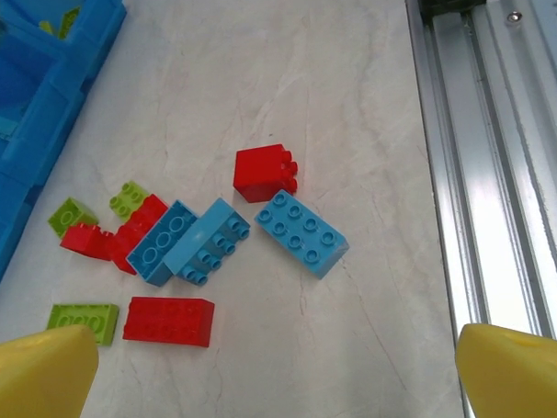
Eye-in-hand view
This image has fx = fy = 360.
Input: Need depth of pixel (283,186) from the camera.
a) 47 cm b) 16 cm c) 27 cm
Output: c
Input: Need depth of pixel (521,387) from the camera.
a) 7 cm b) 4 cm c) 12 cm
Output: a
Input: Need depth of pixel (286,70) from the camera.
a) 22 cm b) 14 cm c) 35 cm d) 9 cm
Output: c
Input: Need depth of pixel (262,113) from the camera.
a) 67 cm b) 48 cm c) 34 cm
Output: c
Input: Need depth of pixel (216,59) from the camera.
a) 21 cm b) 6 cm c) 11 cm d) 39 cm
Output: d
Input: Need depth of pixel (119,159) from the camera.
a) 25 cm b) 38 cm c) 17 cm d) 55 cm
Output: b
